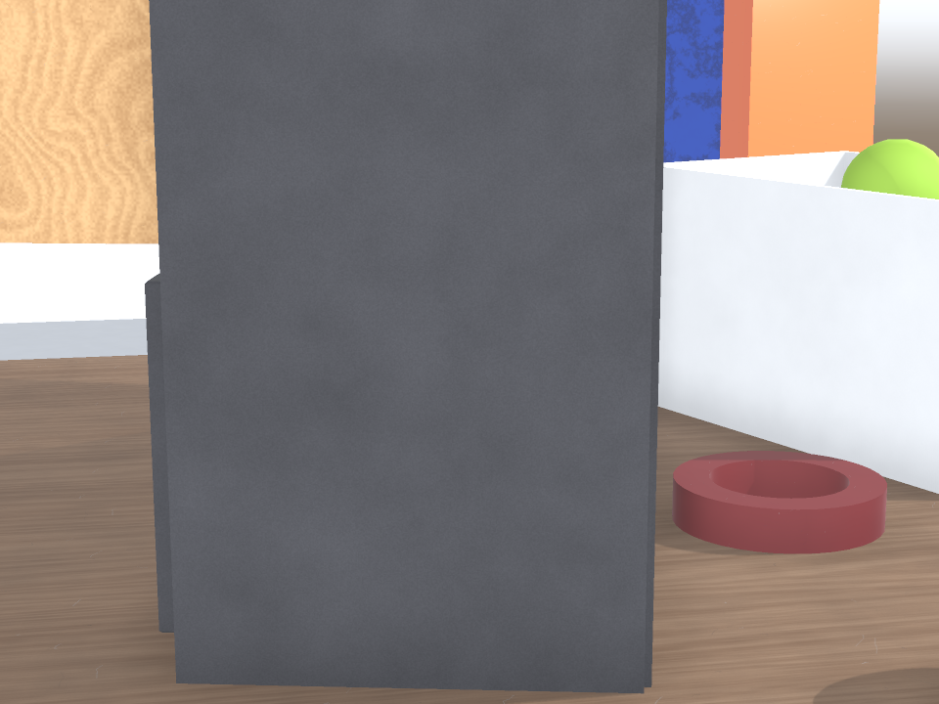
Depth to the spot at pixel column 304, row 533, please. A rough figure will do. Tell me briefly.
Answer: The camera is 68 centimetres from the spot at pixel column 304, row 533.
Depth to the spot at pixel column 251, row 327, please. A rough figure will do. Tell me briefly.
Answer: The camera is 66 centimetres from the spot at pixel column 251, row 327.
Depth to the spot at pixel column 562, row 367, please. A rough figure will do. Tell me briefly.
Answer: The camera is 66 centimetres from the spot at pixel column 562, row 367.
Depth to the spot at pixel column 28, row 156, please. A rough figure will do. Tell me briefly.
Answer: The camera is 67 centimetres from the spot at pixel column 28, row 156.
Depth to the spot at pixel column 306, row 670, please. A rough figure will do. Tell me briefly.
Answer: The camera is 69 centimetres from the spot at pixel column 306, row 670.
